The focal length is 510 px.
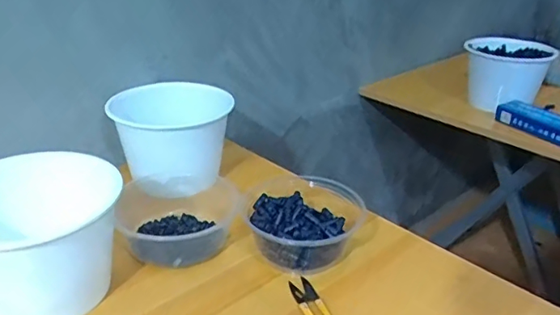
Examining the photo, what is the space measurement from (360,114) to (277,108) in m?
0.21

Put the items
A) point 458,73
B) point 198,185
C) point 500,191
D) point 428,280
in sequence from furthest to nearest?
point 500,191, point 458,73, point 198,185, point 428,280

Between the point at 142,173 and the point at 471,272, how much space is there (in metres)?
0.40

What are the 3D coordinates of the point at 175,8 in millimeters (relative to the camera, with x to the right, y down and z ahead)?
(-141, -201, 687)

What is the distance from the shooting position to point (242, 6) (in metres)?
0.75

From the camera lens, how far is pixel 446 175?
4.075ft

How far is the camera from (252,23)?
76.8 centimetres

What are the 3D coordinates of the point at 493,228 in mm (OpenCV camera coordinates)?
(529, 178, 1267)

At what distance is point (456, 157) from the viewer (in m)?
1.24

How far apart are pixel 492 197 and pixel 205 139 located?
65.3cm

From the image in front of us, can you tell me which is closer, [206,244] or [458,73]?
[206,244]

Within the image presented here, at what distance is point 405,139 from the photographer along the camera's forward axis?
108.9 cm

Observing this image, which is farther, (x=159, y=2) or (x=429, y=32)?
(x=429, y=32)

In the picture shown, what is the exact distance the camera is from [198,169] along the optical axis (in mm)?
625

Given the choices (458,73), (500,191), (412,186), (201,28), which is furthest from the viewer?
(412,186)

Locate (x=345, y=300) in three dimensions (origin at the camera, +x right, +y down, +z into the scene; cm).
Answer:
(6.3, 13.6, 48.5)

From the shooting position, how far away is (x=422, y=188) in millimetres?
1243

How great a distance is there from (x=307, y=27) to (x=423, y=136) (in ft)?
1.34

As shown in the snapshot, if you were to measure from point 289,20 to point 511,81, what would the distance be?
0.37 meters

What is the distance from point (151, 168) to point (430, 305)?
0.35 m

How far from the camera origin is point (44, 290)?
0.43 meters

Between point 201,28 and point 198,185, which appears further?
point 201,28

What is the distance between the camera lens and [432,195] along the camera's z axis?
1.27m
